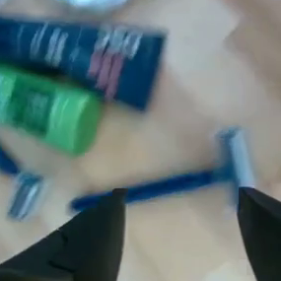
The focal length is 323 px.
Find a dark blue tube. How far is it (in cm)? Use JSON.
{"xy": [76, 46], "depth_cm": 17.2}
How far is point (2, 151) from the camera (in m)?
0.22
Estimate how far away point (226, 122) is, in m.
0.17
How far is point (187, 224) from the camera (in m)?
0.19
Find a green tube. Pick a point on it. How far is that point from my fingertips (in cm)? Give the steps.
Where the fingertips would meet: pixel (189, 206), depth ~ 10.9 cm
Green tube: pixel (32, 103), depth ~ 17.8 cm
Forward = object depth - fingertip depth = 17.8 - 10.9 = 6.9 cm
Right of the fingertips ~ -8.1 cm
Down from the fingertips ~ -4.5 cm
Distance = sqrt(forward**2 + right**2 + down**2) = sqrt(6.9**2 + (-8.1)**2 + (-4.5)**2) = 11.6 cm
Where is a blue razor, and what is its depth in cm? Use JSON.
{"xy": [165, 180], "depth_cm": 18.5}
